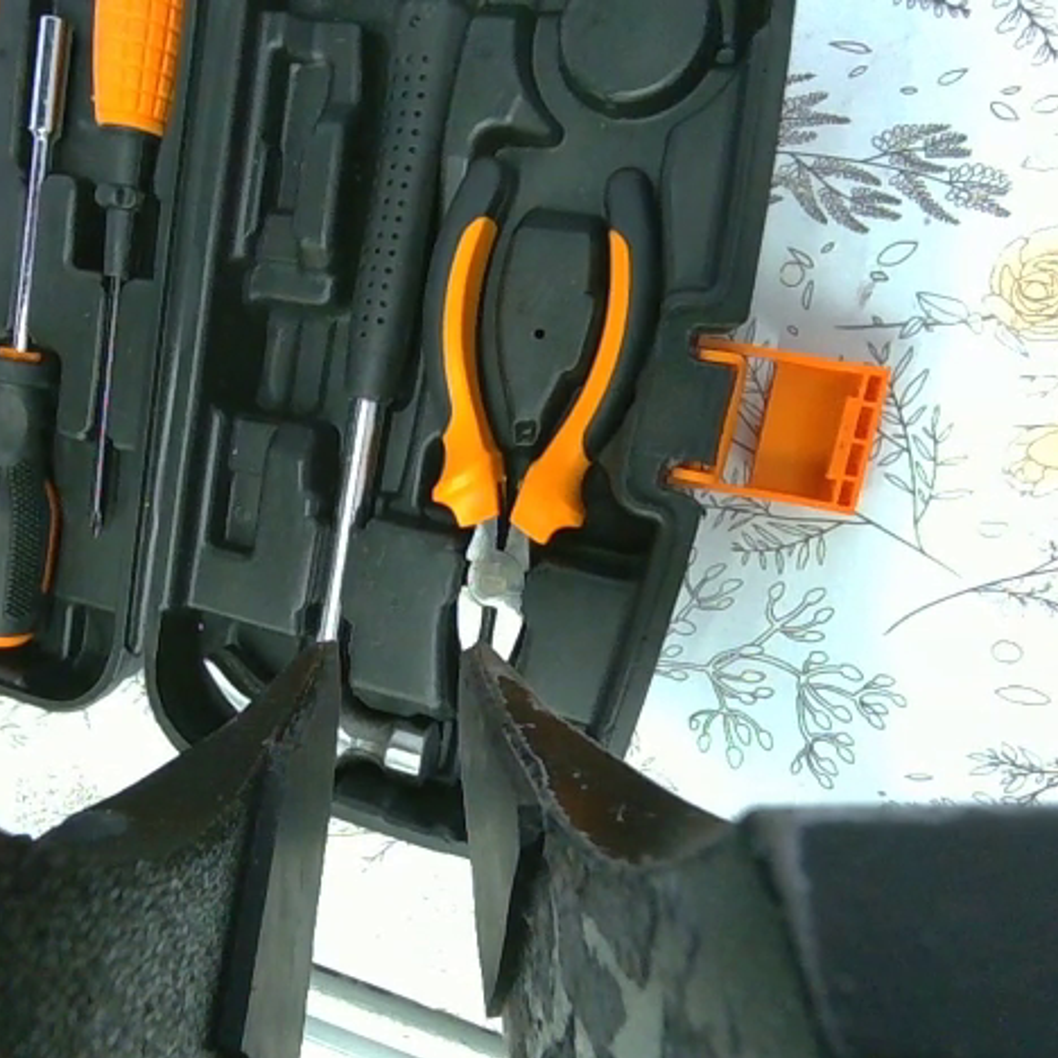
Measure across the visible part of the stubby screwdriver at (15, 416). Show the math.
Physical size ≈ 18.0 cm
Opposite edges: (4, 648), (32, 81)
Apparent size = √((32 - 4)² + (648 - 81)²) = 568 px
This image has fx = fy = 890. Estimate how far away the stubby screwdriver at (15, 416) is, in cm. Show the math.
Distance = focal length × physical size / apparent size = 890 × 18.0 / 568 = 28.2 cm
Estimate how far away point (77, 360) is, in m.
0.276
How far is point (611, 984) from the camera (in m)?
0.053
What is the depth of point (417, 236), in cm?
23.5
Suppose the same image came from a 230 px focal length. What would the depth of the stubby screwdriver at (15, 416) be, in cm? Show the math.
Distance = focal length × physical size / apparent size = 230 × 18.0 / 568 = 7.3 cm
